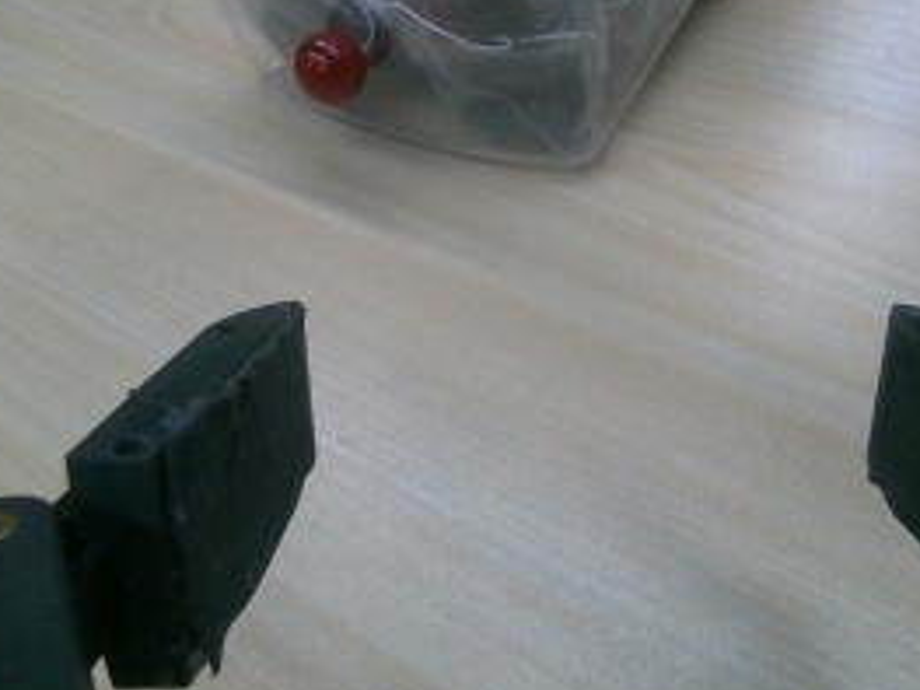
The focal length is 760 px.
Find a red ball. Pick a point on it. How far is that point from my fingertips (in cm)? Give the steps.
Where the fingertips would meet: pixel (579, 349), depth ≈ 11.2 cm
Red ball: pixel (327, 54), depth ≈ 18.0 cm
Ahead = object depth − fingertip depth = 18.0 − 11.2 = 6.8 cm
Right of the fingertips ≈ -5.4 cm
Down from the fingertips ≈ -6.5 cm
Distance = √(ahead² + right² + down²) = √(6.8² + (-5.4)² + (-6.5)²) = 10.8 cm
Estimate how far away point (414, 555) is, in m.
0.136
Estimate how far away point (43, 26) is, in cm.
27.8
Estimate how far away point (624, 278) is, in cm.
17.6
